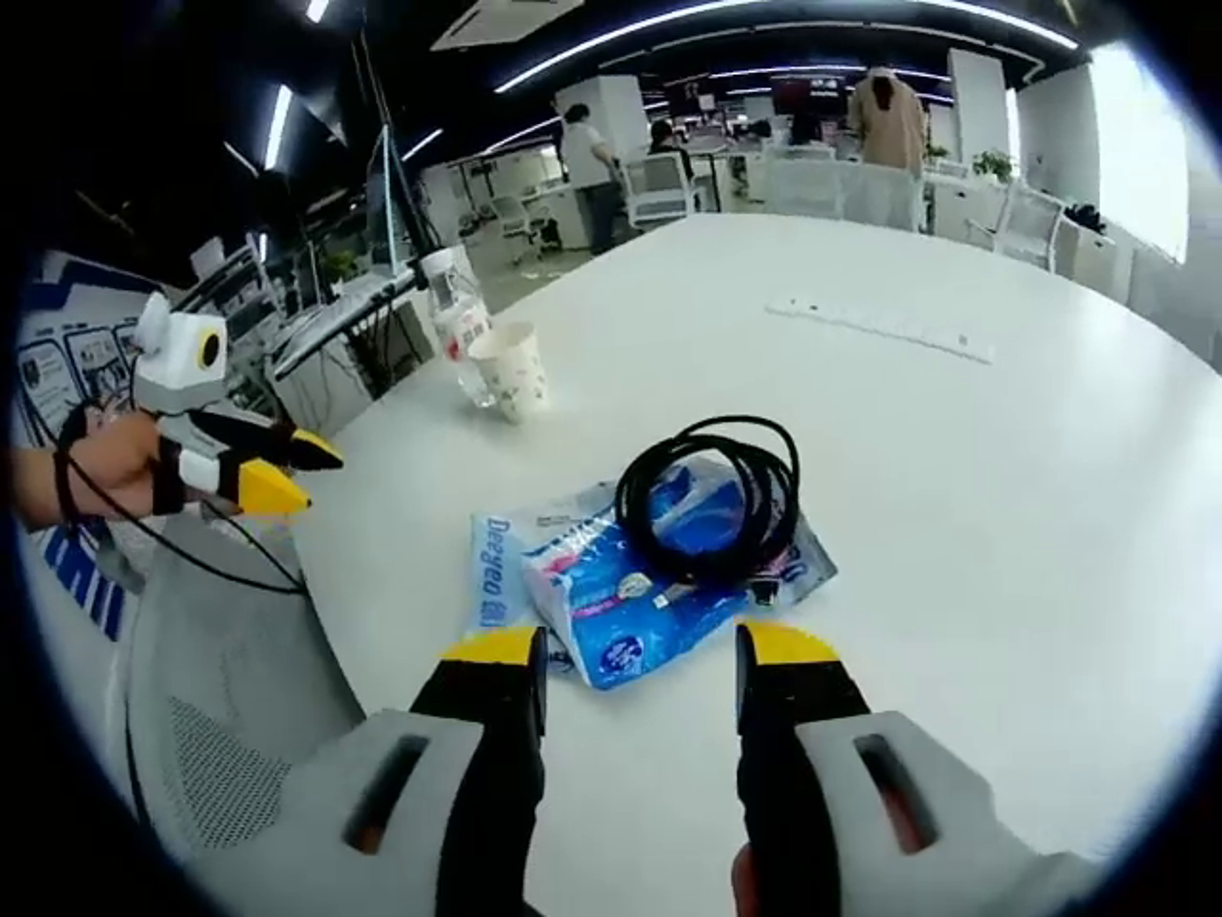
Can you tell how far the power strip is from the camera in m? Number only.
0.336

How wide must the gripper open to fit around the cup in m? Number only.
0.055

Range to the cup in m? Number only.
0.357

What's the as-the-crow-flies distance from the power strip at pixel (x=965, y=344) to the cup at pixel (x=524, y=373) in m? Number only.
0.487

